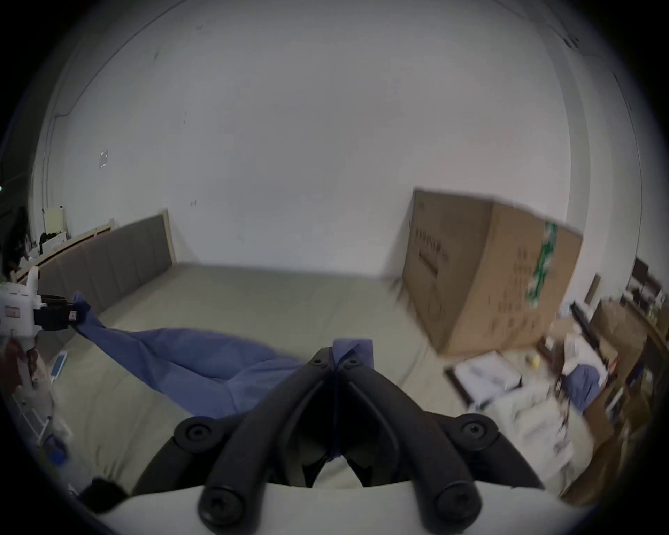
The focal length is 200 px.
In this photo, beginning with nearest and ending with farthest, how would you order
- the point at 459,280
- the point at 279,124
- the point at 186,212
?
the point at 459,280 < the point at 279,124 < the point at 186,212

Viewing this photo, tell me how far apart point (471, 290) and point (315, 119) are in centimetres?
96.1

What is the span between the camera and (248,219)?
999 mm

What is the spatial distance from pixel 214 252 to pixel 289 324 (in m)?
0.790

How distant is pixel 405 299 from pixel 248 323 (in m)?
0.655

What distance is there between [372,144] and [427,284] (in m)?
0.687

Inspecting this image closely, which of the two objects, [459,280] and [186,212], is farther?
[186,212]

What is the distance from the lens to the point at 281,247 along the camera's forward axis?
1.054 metres

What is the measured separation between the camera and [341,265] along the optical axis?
1080 millimetres

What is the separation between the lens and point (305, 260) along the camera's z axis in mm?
1077

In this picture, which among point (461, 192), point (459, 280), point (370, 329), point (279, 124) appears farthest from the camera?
point (461, 192)

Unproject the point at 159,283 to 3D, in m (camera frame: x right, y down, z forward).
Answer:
(-0.935, 0.082, 0.787)

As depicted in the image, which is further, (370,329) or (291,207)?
(291,207)

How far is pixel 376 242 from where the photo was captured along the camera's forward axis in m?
1.019

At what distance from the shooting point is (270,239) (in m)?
1.041

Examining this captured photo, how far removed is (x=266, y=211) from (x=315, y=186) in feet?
0.970

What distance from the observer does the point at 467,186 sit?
85.8 cm

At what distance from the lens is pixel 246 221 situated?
1.005m

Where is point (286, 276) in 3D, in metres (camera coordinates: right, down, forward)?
(-0.241, 0.044, 0.988)

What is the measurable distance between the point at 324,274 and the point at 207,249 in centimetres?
76.2

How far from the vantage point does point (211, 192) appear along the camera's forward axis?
940 mm

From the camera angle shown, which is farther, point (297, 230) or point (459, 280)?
point (297, 230)

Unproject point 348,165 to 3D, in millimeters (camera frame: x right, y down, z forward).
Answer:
(67, -493, 872)
